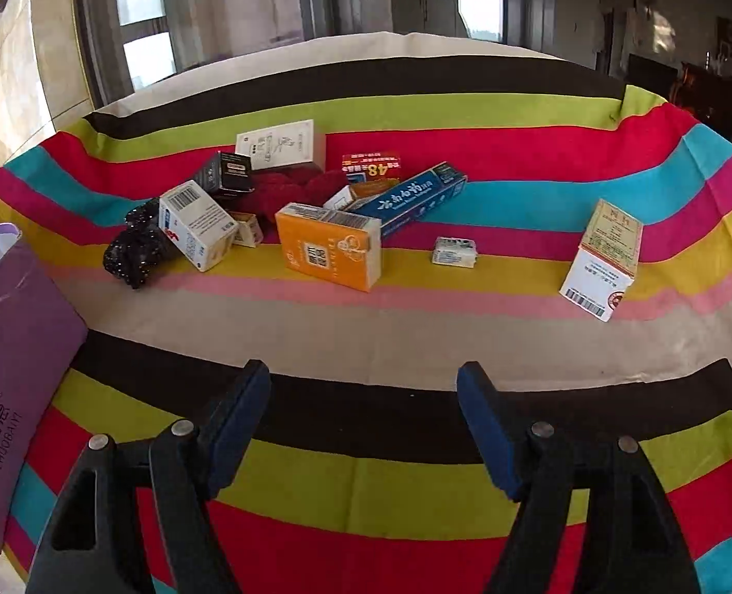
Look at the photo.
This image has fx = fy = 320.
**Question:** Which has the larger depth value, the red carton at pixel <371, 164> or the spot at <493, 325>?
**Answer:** The red carton at pixel <371, 164>.

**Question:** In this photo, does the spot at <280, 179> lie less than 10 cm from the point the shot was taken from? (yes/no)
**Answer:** No.

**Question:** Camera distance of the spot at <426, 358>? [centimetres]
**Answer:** 18.7 cm.

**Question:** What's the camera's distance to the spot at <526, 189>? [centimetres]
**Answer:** 28.5 cm.

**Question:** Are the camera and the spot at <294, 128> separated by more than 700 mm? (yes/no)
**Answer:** No.

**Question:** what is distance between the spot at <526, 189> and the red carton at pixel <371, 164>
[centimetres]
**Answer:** 16.1 cm.

